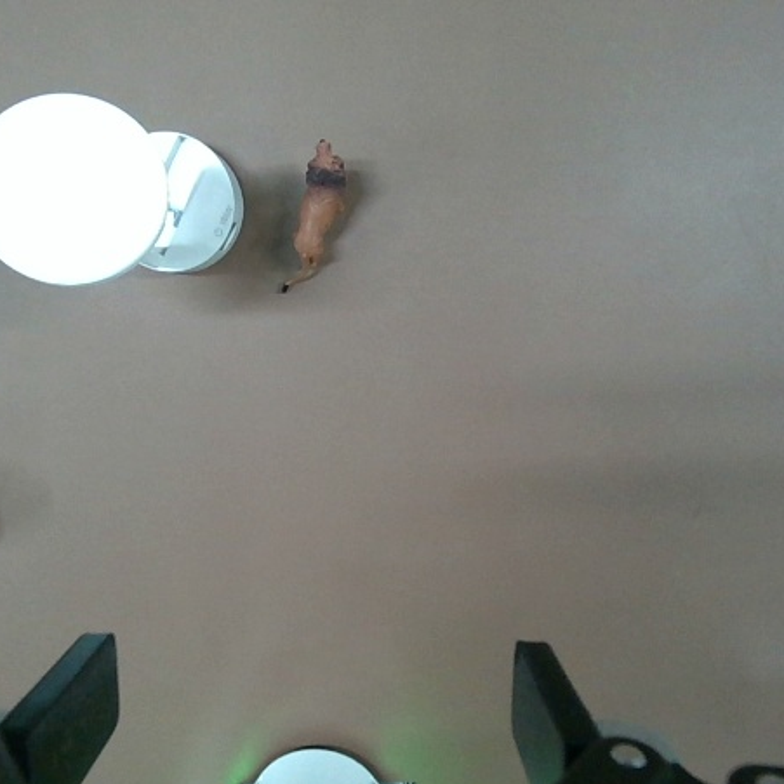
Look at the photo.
> Is the lamp seen at column 80, row 195 less than 20 inches away from the gripper tips or not? Yes or no?
Yes
